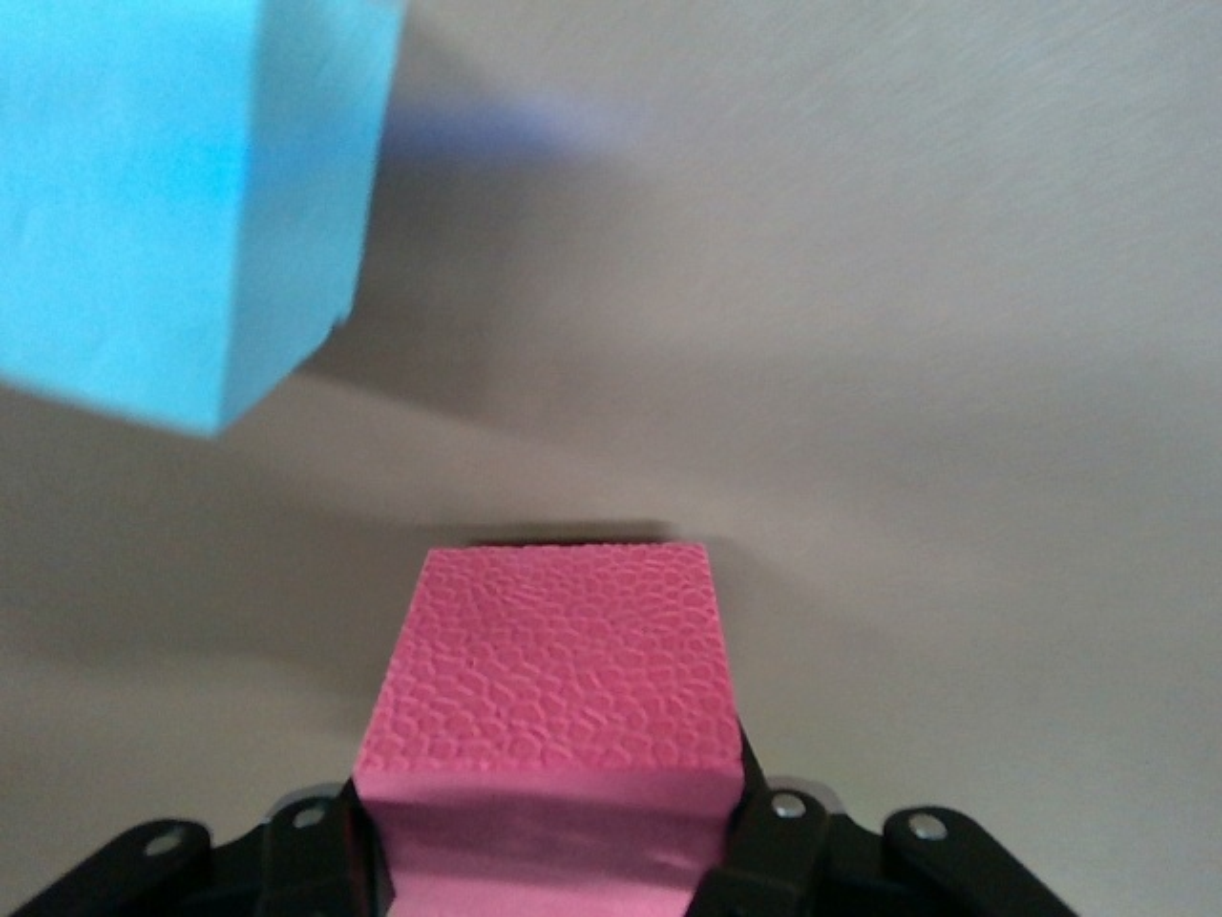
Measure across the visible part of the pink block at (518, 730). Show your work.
Physical size ≈ 5.9 cm
Opposite edges: (369, 730), (737, 730)
Size in pixels = 737 - 369 = 368 px
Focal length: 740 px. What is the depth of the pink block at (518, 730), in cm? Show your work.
Depth = focal length × physical size / size in pixels = 740 × 5.9 / 368 = 11.9 cm
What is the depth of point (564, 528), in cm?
17.4
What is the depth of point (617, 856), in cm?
11.7
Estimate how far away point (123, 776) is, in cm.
20.7
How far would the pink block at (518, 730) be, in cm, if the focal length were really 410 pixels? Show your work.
Depth = focal length × physical size / size in pixels = 410 × 5.9 / 368 = 6.6 cm
